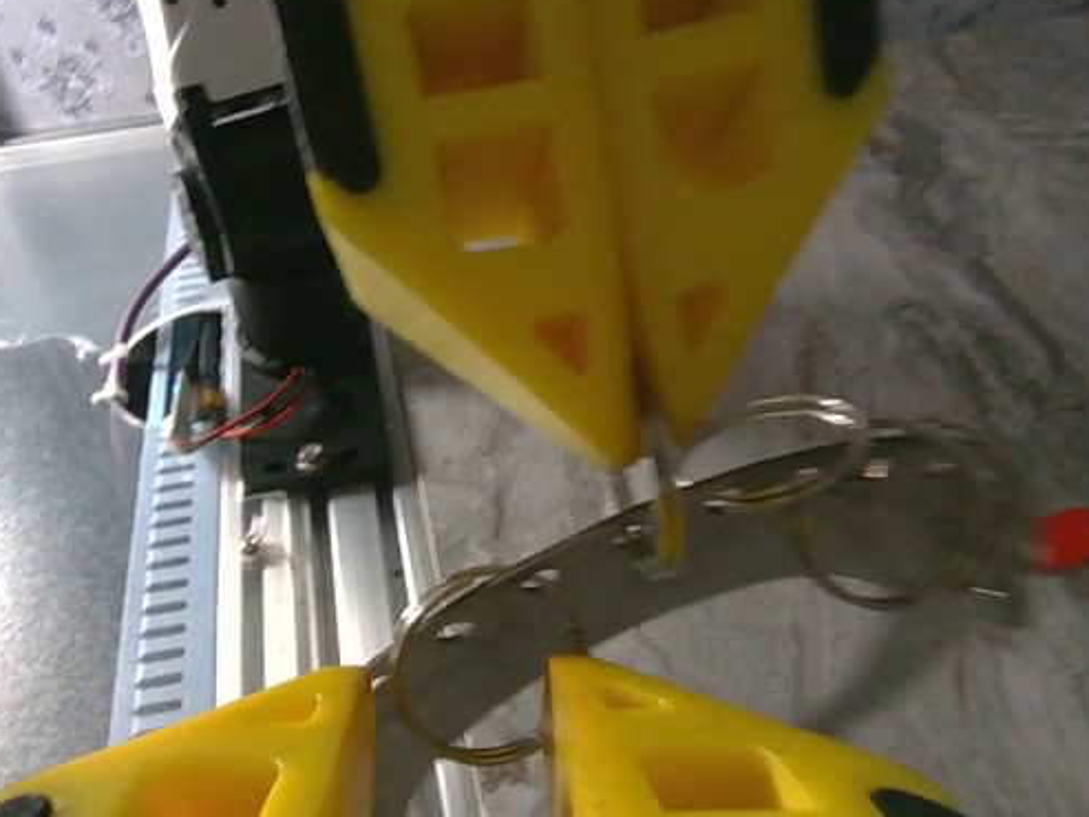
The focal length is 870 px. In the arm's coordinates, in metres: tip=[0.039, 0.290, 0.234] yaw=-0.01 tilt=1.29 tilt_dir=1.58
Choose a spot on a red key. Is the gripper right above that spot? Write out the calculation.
Red key: at (1072, 537)
Going straight down, the gripper lands: below the picture
Gap right in the picture ≈ 0.232 m
Gap up in the picture ≈ 0.165 m
Picture right, in the arm's axes = (cos(yaw), sin(yaw)) = (cos(-0.01), sin(-0.01)) = (1.000, -0.010)
Picture up, in the arm's axes = (-sin(yaw), cos(yaw)) = (0.010, 1.000)
Move = gap right * picture right + gap up * picture up = 0.232 * (1.000, -0.010) + 0.165 * (0.010, 1.000) = (0.234, 0.163) m
Target = tip + move = (0.039, 0.290) + (0.234, 0.163) = (0.273, 0.453) m
Distance to move = sqrt(0.234^2 + 0.163^2) = 0.285 m
Lined up (within 0.02 m)? 0.285 >= 0.02, so no
